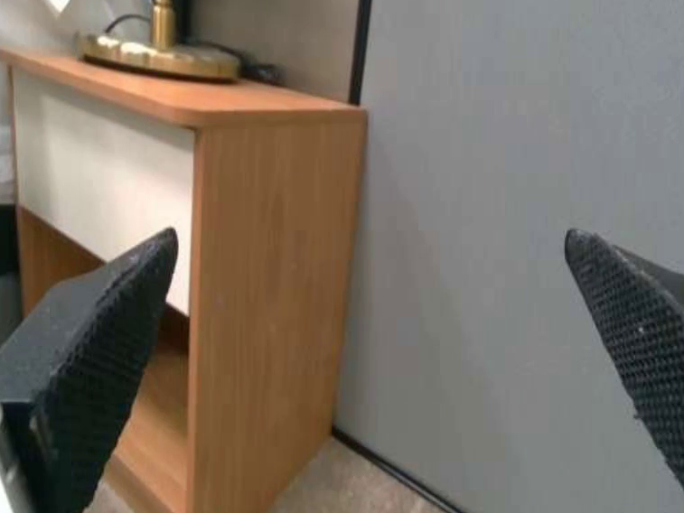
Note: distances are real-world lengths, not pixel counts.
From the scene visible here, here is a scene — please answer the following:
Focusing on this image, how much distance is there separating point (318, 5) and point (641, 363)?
653mm

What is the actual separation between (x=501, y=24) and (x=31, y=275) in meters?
0.74

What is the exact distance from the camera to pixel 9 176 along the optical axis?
2.018ft

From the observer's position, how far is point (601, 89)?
0.50m

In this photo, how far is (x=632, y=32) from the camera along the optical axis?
18.60 inches

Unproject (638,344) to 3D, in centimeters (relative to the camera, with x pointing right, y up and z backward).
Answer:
(6.3, -1.4, -9.4)

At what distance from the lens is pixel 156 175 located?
45.8 cm

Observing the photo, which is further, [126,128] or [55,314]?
[126,128]

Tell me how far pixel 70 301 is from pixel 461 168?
55.7 cm

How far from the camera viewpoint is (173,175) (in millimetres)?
443

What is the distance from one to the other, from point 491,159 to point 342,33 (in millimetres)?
259

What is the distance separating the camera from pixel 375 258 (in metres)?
0.68

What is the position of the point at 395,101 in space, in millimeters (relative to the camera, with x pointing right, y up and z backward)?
(74, 166, -623)

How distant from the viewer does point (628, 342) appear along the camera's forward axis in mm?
97

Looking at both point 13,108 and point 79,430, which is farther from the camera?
point 13,108

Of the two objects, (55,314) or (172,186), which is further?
(172,186)

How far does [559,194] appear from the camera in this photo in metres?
0.54
